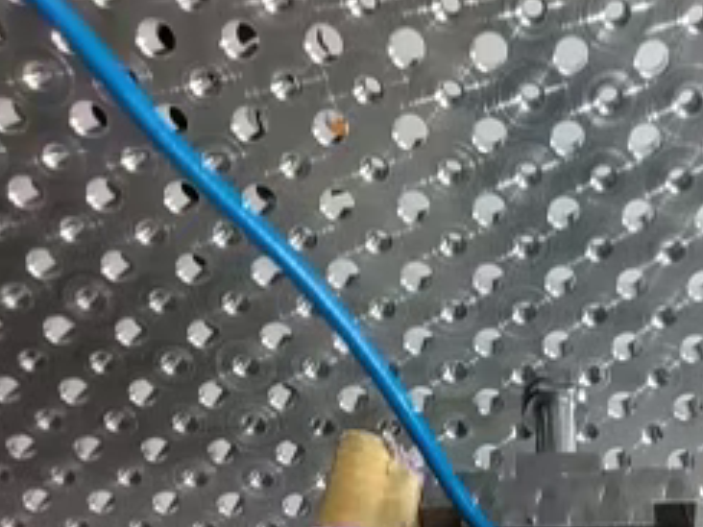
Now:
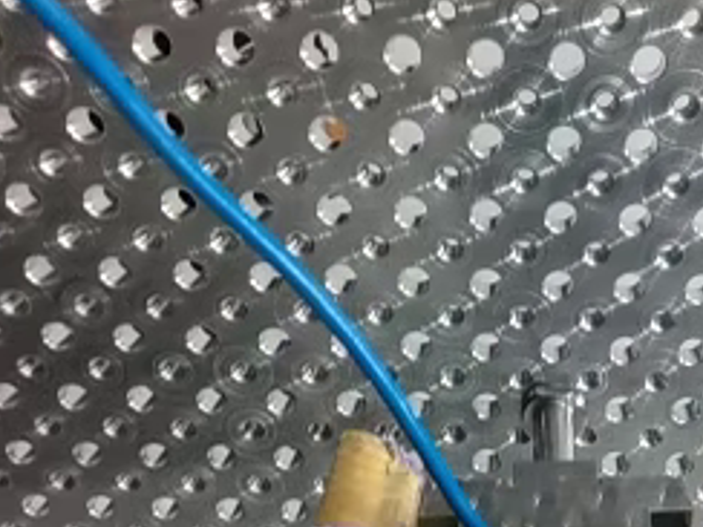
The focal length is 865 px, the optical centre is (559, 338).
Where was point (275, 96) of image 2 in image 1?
[278, 90]
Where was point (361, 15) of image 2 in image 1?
[365, 8]
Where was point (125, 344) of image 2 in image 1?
[126, 337]
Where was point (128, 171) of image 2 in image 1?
[131, 164]
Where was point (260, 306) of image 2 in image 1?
[262, 301]
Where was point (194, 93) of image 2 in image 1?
[198, 87]
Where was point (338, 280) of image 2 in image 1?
[340, 275]
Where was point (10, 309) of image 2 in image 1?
[11, 303]
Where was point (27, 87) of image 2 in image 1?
[30, 81]
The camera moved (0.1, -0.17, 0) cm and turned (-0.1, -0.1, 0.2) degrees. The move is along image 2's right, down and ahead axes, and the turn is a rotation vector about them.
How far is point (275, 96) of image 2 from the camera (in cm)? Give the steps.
In image 1: (278, 90)
Lens distortion: small
Without the rotation = (278, 90) rotated by (0.1, 0.1, -0.2) degrees = (279, 89)
Shift in y = 89 − 96 = -7 px, too small to triangulate
Depth by eye ≈ 21.5 cm
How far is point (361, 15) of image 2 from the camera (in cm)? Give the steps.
In image 1: (365, 8)
Lens distortion: small
Without the rotation = (365, 8) rotated by (0.1, 0.1, -0.2) degrees = (365, 7)
Shift in y = 7 − 15 = -8 px, too small to triangulate
Depth by eye ≈ 20.6 cm
